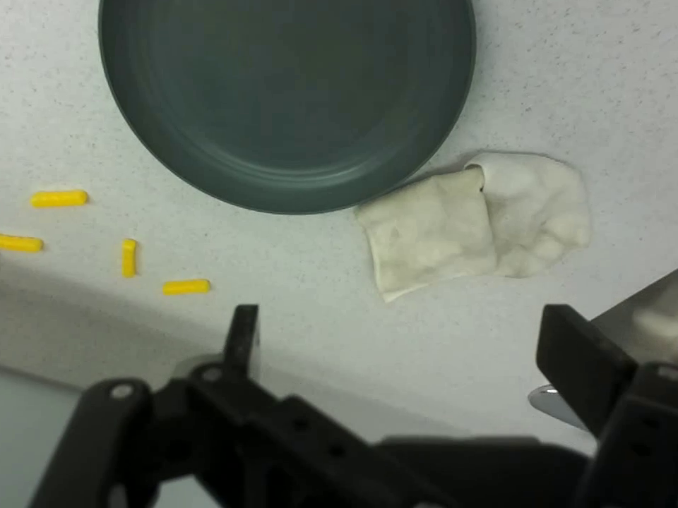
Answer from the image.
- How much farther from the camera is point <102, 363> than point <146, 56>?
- Something like 12.2 in.
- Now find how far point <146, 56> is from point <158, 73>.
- Roughly 0.6 in.
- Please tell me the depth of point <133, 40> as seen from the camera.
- Looks like 14.4 in.
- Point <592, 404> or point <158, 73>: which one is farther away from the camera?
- Point <158, 73>.
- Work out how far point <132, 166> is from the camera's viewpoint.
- Approximately 18.0 in.
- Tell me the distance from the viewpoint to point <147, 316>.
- Roughly 24.5 in.
